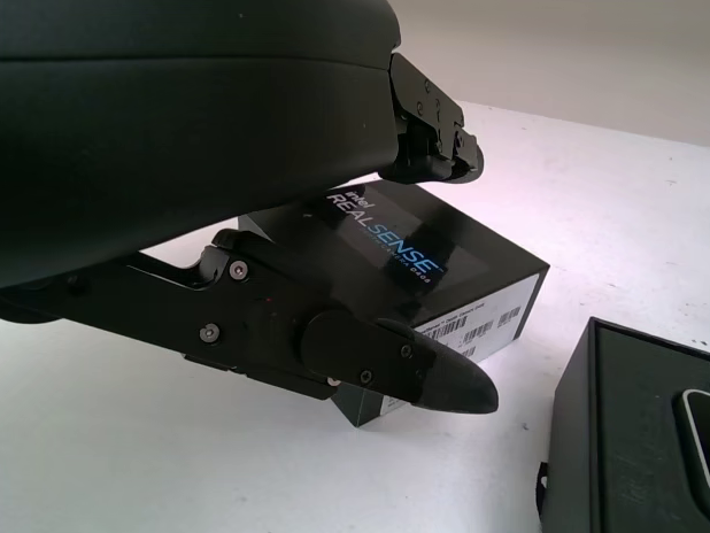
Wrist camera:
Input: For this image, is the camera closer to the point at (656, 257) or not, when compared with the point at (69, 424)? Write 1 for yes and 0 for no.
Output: 0
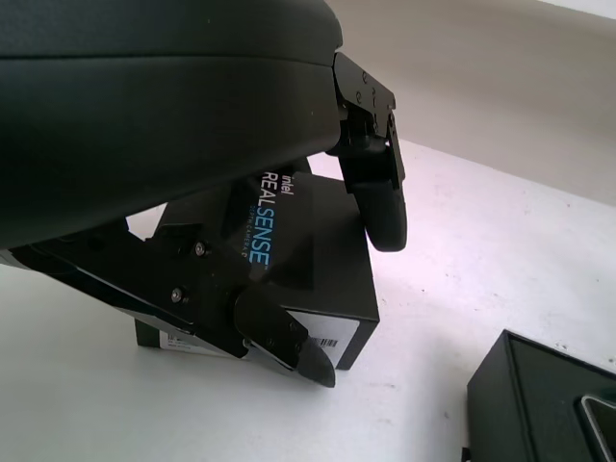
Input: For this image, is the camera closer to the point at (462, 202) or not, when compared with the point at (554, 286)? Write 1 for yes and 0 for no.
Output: 0
